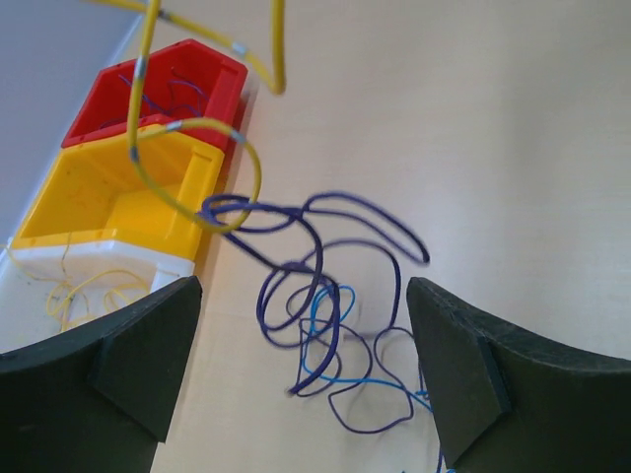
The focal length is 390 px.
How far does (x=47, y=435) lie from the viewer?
6.6 cm

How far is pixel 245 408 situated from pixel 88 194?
30.3 cm

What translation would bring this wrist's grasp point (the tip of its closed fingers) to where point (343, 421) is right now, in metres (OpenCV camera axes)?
(0.023, 0.102, 0.104)

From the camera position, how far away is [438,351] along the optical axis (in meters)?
0.114

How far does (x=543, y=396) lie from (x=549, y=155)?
0.271m

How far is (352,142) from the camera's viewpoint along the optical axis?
0.359 metres

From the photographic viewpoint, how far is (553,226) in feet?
0.842

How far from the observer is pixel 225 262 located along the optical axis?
35.3 cm

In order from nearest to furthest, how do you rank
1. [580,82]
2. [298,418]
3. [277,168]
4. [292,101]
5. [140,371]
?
1. [140,371]
2. [298,418]
3. [580,82]
4. [277,168]
5. [292,101]

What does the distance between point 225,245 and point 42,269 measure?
0.569ft

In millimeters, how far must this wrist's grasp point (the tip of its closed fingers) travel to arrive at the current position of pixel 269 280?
175

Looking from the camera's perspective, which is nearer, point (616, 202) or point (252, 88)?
point (616, 202)

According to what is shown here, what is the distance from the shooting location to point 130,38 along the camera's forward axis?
66.3 cm

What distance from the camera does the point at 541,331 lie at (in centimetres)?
23.2

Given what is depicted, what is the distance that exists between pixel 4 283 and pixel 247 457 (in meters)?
0.270

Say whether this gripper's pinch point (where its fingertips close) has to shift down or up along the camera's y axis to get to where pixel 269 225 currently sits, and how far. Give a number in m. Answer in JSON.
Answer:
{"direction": "up", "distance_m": 0.032}

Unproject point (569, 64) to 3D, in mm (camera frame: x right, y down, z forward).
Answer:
(202, -143, 306)

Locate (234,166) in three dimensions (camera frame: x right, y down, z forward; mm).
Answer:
(-89, -80, 408)

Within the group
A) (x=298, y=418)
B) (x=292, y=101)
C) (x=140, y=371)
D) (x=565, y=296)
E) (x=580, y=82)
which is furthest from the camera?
(x=292, y=101)

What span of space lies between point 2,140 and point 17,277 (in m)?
0.283

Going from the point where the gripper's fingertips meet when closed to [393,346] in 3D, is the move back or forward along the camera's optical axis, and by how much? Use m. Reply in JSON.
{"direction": "forward", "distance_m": 0.113}

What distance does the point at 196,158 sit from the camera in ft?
1.215

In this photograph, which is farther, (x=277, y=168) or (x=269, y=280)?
(x=277, y=168)

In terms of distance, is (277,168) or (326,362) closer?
(326,362)

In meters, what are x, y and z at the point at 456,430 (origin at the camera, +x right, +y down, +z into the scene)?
(0.036, 0.049, 0.099)

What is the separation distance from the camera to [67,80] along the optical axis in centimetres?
59.3

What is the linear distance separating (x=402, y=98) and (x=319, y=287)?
0.195m
